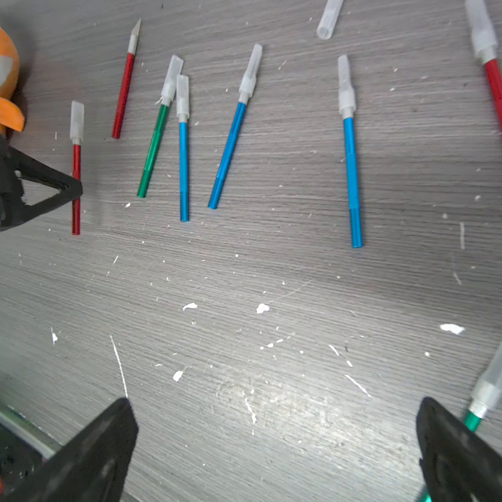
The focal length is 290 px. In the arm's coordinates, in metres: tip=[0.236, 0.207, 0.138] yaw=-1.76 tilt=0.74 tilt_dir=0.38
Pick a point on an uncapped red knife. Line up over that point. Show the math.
Uncapped red knife: at (123, 93)
Spot straight below the gripper: (359, 346)
Offset right in the image ≈ -0.262 m
Offset up in the image ≈ 0.249 m
Image right, in the arm's axes = (cos(yaw), sin(yaw)) = (cos(-1.76), sin(-1.76)) = (-0.188, -0.982)
Image up, in the arm's axes = (-sin(yaw), cos(yaw)) = (0.982, -0.188)
Move = offset right × image right + offset up × image up = -0.262 × (-0.188, -0.982) + 0.249 × (0.982, -0.188) = (0.294, 0.210) m
New position = tip + move = (0.236, 0.207) + (0.294, 0.210) = (0.530, 0.417) m
Length of the move = √(0.294² + 0.210²) = 0.361 m
Already lined up (within 0.02 m)? 0.361 ≥ 0.02, so no
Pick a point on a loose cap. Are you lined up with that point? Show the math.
Loose cap: at (330, 10)
Spot straight below the gripper: (359, 346)
Offset right in the image ≈ -0.014 m
Offset up in the image ≈ 0.253 m
Image right, in the arm's axes = (cos(yaw), sin(yaw)) = (cos(-1.76), sin(-1.76)) = (-0.188, -0.982)
Image up, in the arm's axes = (-sin(yaw), cos(yaw)) = (0.982, -0.188)
Move = offset right × image right + offset up × image up = -0.014 × (-0.188, -0.982) + 0.253 × (0.982, -0.188) = (0.251, -0.034) m
New position = tip + move = (0.236, 0.207) + (0.251, -0.034) = (0.487, 0.173) m
Length of the move = √(0.251² + (-0.034)²) = 0.253 m
Lined up (within 0.02 m)? 0.253 ≥ 0.02, so no
